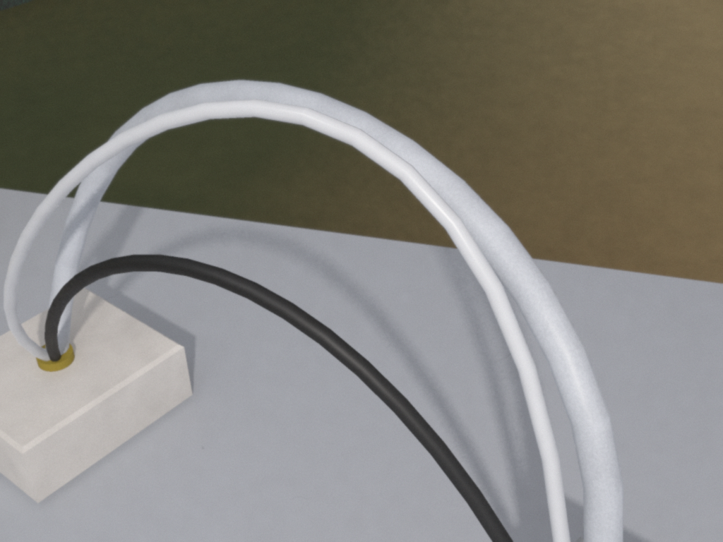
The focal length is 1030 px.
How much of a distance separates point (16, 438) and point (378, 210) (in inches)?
69.40

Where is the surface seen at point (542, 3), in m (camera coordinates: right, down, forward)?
(0.560, -0.827, 3.179)

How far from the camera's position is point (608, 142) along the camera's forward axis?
244.1 cm

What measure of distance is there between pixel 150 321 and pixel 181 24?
268.0 centimetres

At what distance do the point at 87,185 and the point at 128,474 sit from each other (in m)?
0.15

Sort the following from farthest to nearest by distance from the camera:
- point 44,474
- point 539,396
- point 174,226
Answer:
point 174,226 → point 44,474 → point 539,396

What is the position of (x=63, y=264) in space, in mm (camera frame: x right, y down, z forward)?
(-152, -3, 523)

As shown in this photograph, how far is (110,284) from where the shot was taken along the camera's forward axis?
654 mm

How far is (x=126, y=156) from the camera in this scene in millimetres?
484

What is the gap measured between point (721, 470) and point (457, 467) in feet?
0.78

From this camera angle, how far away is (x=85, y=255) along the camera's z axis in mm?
683

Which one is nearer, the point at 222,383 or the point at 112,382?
the point at 112,382

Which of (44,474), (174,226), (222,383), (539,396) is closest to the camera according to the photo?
(539,396)

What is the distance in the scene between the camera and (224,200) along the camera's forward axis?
2.29m

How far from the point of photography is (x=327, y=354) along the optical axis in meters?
0.59

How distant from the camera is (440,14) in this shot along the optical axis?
3138mm

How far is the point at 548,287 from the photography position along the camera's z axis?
309 millimetres

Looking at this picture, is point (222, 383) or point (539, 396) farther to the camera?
point (222, 383)

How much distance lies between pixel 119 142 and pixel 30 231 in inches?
3.15

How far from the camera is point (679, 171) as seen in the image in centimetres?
231.6

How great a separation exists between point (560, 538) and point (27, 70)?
2839mm

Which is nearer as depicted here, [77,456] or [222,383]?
[77,456]

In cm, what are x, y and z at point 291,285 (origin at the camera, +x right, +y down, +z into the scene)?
(-4.4, 0.9, 64.7)
